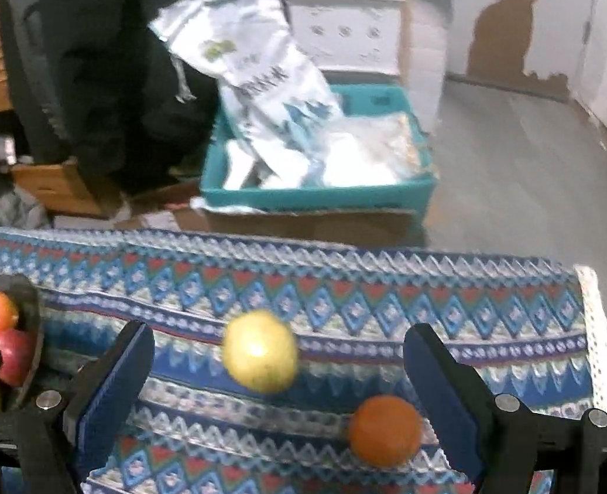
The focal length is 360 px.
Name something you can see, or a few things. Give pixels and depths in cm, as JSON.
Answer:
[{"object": "yellow apple", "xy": [260, 351], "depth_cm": 29.6}, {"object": "orange", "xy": [384, 429], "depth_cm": 26.0}]

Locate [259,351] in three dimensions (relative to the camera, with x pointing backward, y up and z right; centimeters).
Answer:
(-29.6, -8.9, -3.7)

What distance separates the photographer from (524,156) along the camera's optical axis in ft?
3.50

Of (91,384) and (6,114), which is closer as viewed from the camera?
(91,384)

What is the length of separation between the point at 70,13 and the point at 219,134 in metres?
0.34

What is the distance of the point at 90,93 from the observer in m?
0.49

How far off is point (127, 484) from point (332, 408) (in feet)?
0.69

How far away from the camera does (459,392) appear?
0.08 m

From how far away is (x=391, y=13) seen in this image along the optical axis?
54.4cm

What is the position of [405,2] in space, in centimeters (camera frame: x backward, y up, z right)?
(-52.4, 43.4, 19.2)

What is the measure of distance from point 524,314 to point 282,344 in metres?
0.27

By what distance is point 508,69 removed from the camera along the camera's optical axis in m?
1.28

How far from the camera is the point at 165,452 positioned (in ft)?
0.93

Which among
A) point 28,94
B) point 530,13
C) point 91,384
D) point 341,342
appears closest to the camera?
point 91,384

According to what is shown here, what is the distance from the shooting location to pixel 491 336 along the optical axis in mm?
339

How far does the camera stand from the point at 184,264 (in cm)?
39.8

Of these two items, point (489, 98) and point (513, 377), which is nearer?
point (513, 377)

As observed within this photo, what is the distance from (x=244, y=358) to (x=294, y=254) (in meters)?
0.14
